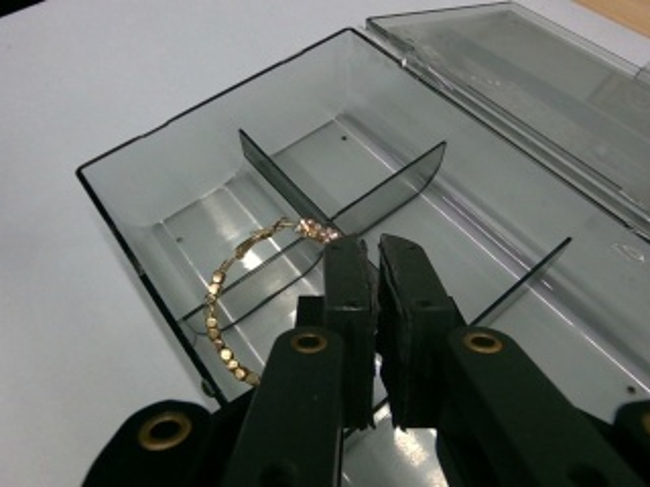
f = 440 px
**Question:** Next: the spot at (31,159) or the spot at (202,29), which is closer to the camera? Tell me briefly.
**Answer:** Going with the spot at (31,159).

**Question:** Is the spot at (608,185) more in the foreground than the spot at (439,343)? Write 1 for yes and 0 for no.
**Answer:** 0

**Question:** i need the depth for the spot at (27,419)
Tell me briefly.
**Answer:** 15.1 centimetres or so.

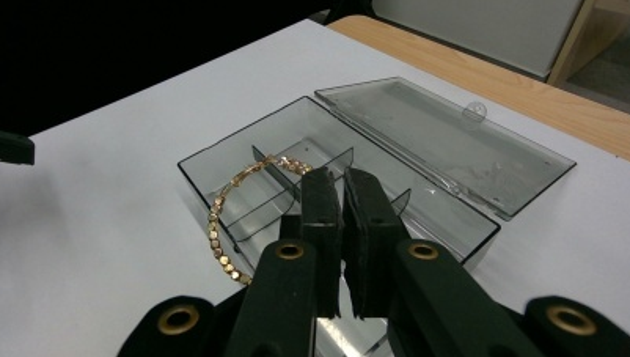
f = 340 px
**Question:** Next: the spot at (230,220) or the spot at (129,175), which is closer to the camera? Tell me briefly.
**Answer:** Going with the spot at (230,220).

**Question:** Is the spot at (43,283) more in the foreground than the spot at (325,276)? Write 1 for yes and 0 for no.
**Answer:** 0

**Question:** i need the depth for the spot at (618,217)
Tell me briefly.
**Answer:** 24.0 centimetres or so.

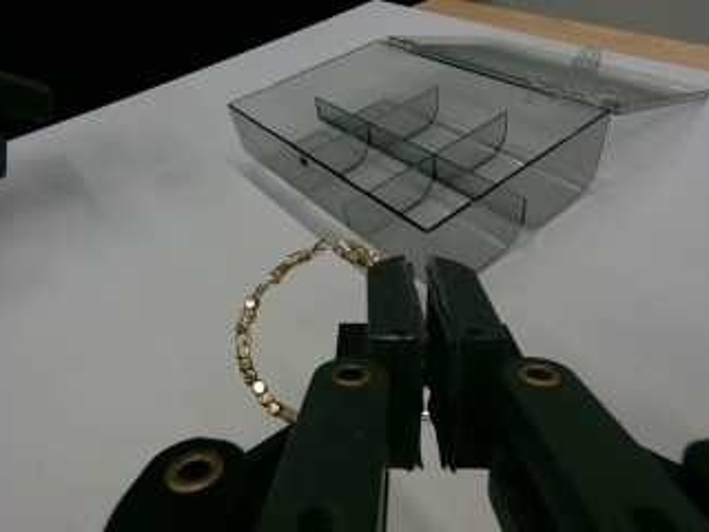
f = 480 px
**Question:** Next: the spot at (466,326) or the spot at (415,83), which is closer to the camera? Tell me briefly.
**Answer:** Going with the spot at (466,326).

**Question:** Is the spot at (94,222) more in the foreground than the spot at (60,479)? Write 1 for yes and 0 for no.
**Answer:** 0

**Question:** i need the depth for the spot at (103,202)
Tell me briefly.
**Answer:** 32.7 centimetres or so.

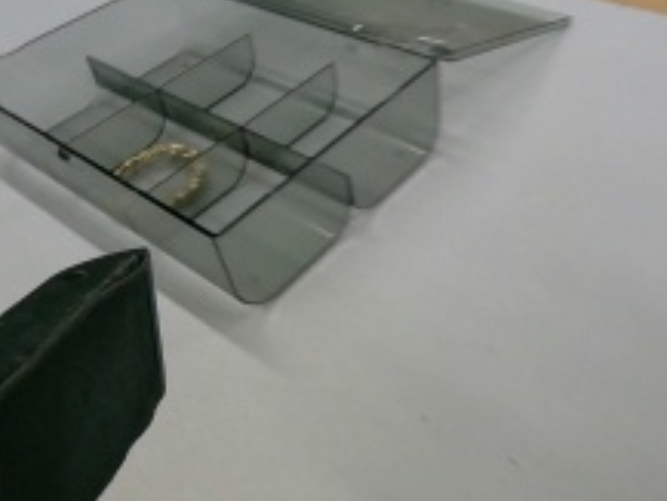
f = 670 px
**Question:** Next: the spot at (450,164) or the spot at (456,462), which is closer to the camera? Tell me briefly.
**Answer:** Going with the spot at (456,462).

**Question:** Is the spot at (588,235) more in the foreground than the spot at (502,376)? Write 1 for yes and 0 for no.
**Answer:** 0

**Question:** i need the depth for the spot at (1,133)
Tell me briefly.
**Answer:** 31.9 centimetres or so.

